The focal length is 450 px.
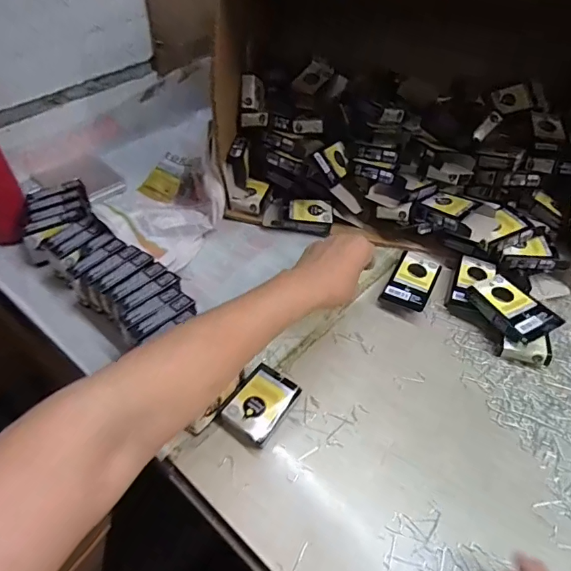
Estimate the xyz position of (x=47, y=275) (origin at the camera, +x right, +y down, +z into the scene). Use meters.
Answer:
(-0.307, -0.013, 0.579)

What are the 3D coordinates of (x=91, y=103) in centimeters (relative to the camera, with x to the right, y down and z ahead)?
(-32.0, -29.9, 73.4)

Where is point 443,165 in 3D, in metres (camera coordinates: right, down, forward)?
(0.220, -0.167, 0.619)

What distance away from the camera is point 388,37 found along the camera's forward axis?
80.6 centimetres

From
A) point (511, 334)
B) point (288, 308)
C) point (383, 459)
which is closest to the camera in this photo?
point (288, 308)

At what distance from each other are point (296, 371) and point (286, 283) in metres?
0.133

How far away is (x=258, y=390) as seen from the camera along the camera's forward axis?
1.515 feet

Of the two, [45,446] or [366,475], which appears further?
[366,475]

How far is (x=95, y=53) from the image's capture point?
2.340ft

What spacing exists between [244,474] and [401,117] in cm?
54.9

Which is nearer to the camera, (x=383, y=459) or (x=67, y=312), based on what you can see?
(x=383, y=459)

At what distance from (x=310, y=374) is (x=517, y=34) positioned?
2.535 feet

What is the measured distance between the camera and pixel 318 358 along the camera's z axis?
0.520 metres

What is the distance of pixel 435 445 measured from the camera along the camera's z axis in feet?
1.484

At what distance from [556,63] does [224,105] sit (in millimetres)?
672

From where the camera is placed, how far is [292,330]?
0.541m

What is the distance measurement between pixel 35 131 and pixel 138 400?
1.908ft

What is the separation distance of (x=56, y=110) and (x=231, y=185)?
304 mm

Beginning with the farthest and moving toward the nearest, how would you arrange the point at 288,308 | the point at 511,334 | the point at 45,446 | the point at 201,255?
the point at 201,255 > the point at 511,334 > the point at 288,308 > the point at 45,446

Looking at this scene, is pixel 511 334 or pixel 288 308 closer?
pixel 288 308

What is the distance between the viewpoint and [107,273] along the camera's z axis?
513 millimetres

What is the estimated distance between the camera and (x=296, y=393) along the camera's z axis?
46.8 centimetres

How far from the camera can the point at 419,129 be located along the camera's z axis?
667 mm
